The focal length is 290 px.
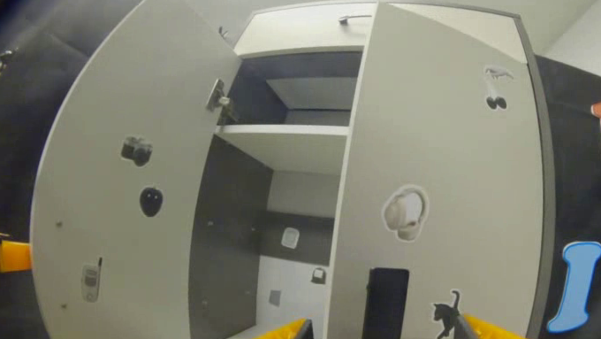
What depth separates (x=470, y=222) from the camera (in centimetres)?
23.7

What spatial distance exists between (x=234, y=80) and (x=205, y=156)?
0.524 feet

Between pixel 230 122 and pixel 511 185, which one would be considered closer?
pixel 511 185

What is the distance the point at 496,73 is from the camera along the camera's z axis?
0.290 metres

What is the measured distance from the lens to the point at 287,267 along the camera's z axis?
629 millimetres

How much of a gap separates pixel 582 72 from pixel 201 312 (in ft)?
4.265

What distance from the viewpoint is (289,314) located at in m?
0.602

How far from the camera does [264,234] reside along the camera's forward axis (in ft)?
2.156

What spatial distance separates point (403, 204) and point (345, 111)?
49.1cm

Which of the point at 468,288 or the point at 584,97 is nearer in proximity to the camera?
the point at 468,288

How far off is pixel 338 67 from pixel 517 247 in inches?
16.63

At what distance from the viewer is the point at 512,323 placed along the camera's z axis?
213mm

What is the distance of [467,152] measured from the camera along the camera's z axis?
0.252 metres

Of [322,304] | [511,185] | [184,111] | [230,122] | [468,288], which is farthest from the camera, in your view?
[322,304]

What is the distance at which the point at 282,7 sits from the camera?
1.687 ft

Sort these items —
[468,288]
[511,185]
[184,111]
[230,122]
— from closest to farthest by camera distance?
[468,288], [511,185], [184,111], [230,122]

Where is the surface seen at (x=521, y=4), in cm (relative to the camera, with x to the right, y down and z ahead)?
(129.8, -134.8, 116.8)

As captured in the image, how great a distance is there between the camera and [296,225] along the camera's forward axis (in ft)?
2.119

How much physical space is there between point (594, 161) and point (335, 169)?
739 mm

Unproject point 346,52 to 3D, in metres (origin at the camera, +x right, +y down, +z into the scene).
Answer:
(0.062, -0.215, 0.422)

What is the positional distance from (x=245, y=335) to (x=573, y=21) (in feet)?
8.385

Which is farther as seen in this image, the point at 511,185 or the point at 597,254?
the point at 597,254

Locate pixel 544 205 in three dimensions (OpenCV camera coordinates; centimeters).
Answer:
(29.5, 4.3, 24.9)
